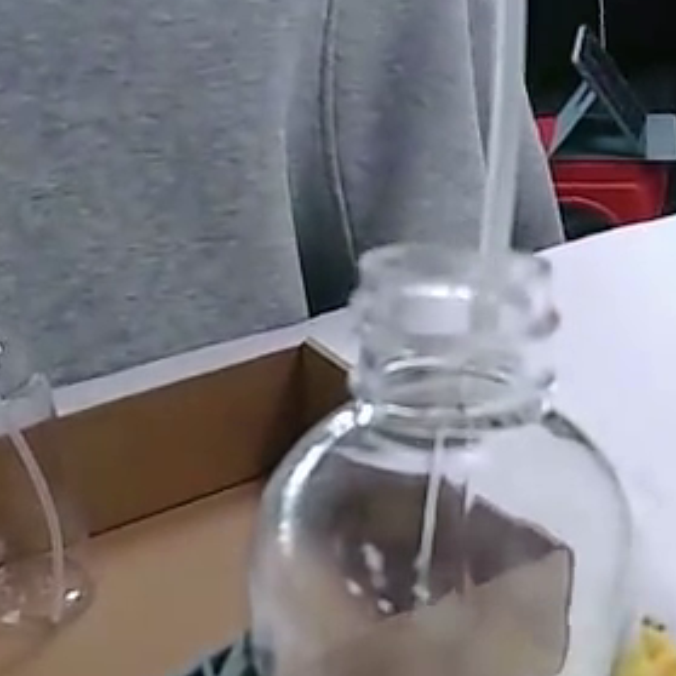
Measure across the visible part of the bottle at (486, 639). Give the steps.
Actual span ≈ 3.9 cm
Edges: (255, 639), (628, 639)
Apparent span = 628 - 255 = 373 px
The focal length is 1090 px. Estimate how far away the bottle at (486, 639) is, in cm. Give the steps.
Depth = focal length · actual span / apparent span = 1090 · 3.9 / 373 = 11.4 cm
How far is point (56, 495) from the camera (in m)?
0.39
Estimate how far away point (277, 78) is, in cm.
53.4
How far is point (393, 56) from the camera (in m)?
0.56
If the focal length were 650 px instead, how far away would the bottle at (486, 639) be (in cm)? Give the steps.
Depth = focal length · actual span / apparent span = 650 · 3.9 / 373 = 6.8 cm
